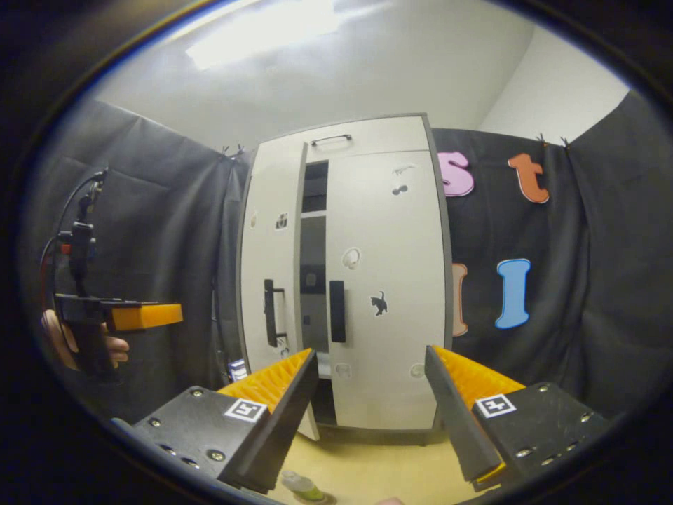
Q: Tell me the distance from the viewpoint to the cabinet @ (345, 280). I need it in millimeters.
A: 461 millimeters.
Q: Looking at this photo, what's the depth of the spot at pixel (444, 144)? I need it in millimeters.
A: 780 millimeters.
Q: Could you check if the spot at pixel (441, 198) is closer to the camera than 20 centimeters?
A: No.
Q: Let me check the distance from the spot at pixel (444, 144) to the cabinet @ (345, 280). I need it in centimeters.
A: 80.3 centimeters.
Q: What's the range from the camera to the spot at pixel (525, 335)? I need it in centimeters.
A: 60.3 centimeters.
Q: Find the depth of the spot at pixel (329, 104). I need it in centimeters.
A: 163.8 centimeters.
